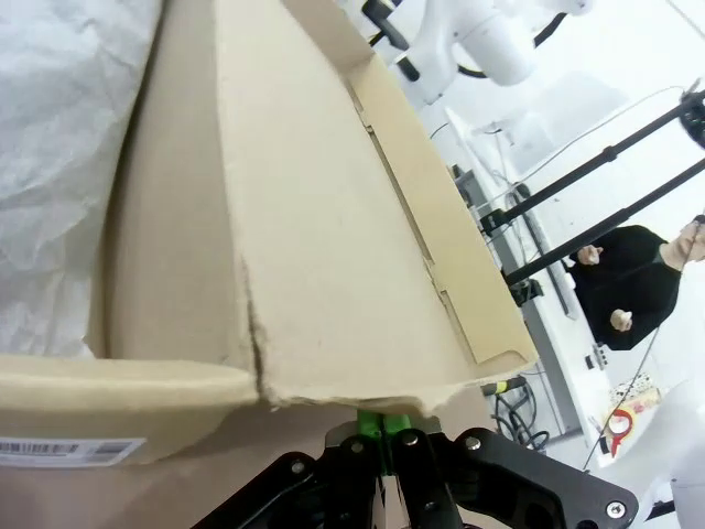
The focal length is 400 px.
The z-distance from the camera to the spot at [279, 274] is 10.3 centimetres.
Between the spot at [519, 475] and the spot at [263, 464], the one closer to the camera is the spot at [519, 475].
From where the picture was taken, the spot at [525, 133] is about 128.2 centimetres away.
